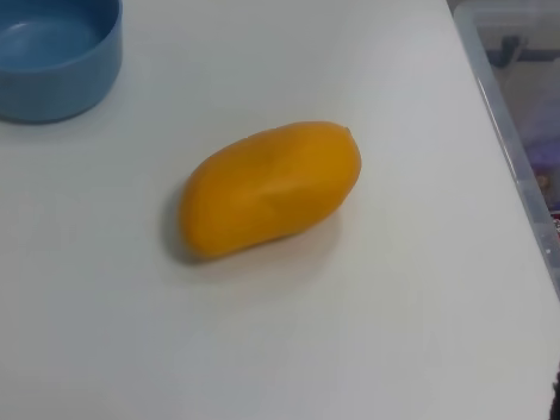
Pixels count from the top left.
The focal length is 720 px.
1. checking depth order, the orange fruit at x=269, y=187 or the plastic bin at x=534, y=66 nearer the camera? Return JSON.
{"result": "orange fruit"}
2. Give me the depth of the point at x=178, y=371. (Unit: metres) Return JSON.
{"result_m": 0.383}
3. Tell me the distance from the viewpoint to the point at x=84, y=348. (Unit: metres) Return JSON.
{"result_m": 0.385}
4. Could you tell me how far apart the plastic bin at x=534, y=66 and the point at x=178, y=371 really are? (Unit: metres) Return JSON.
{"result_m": 0.425}
5. Find the distance between the point at x=343, y=79 and the camera. (Unit: metres) Return JSON.
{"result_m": 0.524}
6. Say whether the point at x=275, y=401 is located less than 0.56 metres from the camera that shot this. Return JSON.
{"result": true}
